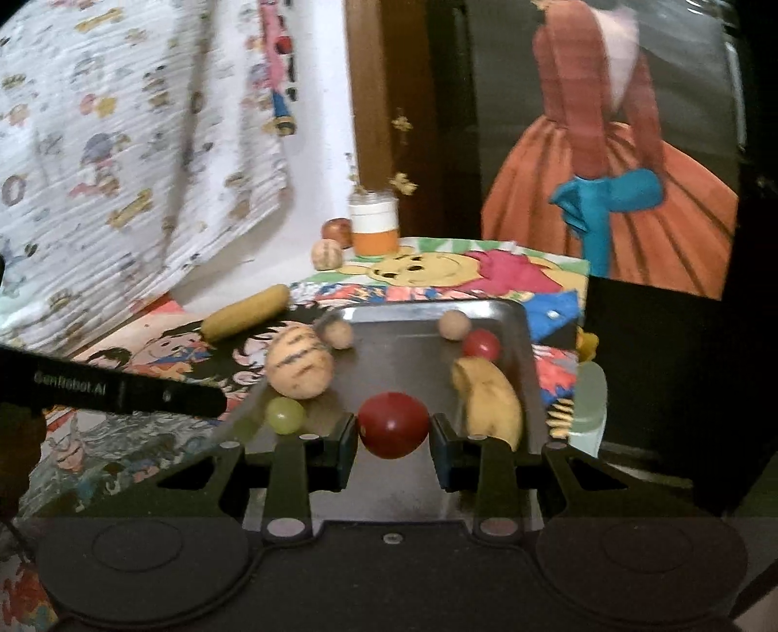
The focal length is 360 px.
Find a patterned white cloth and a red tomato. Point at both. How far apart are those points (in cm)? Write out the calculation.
Patterned white cloth: pixel (121, 145), depth ≈ 30.7 cm
Red tomato: pixel (393, 424), depth ≈ 13.2 cm
Difference across the image ≈ 43.4 cm
Depth difference = 30.7 - 13.2 = 17.5 cm
Distance = √(difference across the image² + depth difference²) = √(43.4² + 17.5²) = 46.8 cm
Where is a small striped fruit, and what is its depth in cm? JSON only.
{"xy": [327, 253], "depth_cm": 55.1}
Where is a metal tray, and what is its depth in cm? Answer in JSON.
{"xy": [389, 350], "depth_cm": 31.6}
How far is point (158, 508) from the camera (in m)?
0.052
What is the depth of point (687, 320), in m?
0.633
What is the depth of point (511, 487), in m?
0.067
